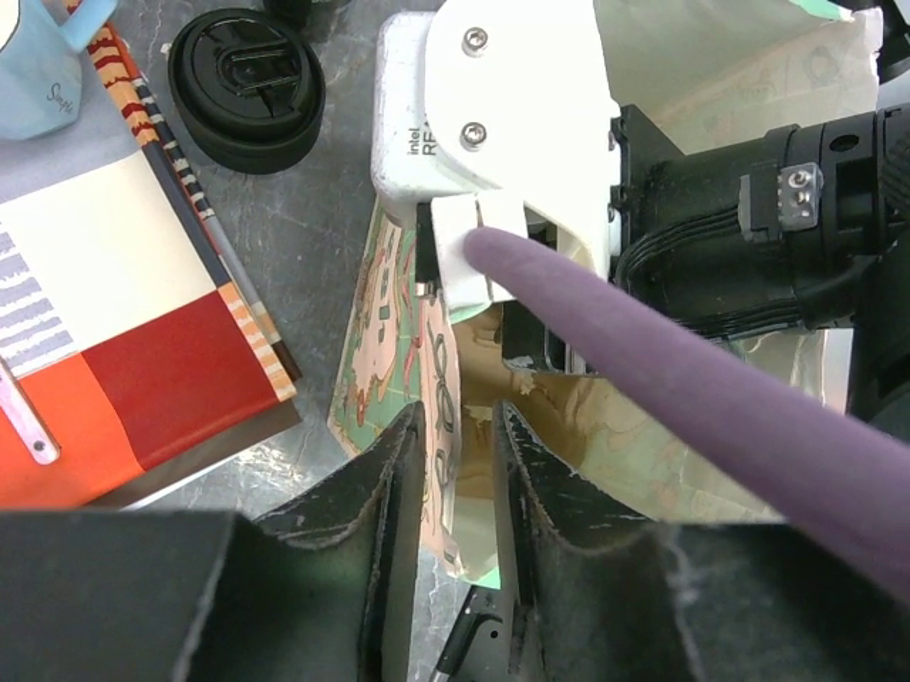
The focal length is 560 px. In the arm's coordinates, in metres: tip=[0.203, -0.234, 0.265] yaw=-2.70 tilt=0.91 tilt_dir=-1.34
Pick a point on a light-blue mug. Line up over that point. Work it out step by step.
Light-blue mug: at (39, 49)
Spot straight below the gripper: (456, 412)
Error right in the picture ≈ -0.165 m
Error up in the picture ≈ 0.161 m
Picture right, in the arm's axes = (cos(yaw), sin(yaw)) = (cos(-2.70), sin(-2.70)) = (-0.904, -0.427)
Picture up, in the arm's axes = (-sin(yaw), cos(yaw)) = (0.427, -0.904)
Move = error right × picture right + error up × picture up = -0.165 × (-0.904, -0.427) + 0.161 × (0.427, -0.904) = (0.218, -0.075) m
New position = tip + move = (0.203, -0.234) + (0.218, -0.075) = (0.421, -0.309) m
Length of the move = √(0.218² + (-0.075)²) = 0.231 m
Already lined up (within 0.02 m)? 0.231 ≥ 0.02, so no
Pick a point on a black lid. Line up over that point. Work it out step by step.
Black lid: at (248, 81)
Spot straight below the gripper: (456, 412)
Error right in the picture ≈ -0.076 m
Error up in the picture ≈ 0.174 m
Picture right, in the arm's axes = (cos(yaw), sin(yaw)) = (cos(-2.70), sin(-2.70)) = (-0.904, -0.427)
Picture up, in the arm's axes = (-sin(yaw), cos(yaw)) = (0.427, -0.904)
Move = error right × picture right + error up × picture up = -0.076 × (-0.904, -0.427) + 0.174 × (0.427, -0.904) = (0.143, -0.125) m
New position = tip + move = (0.203, -0.234) + (0.143, -0.125) = (0.346, -0.359) m
Length of the move = √(0.143² + (-0.125)²) = 0.190 m
Already lined up (within 0.02 m)? 0.190 ≥ 0.02, so no
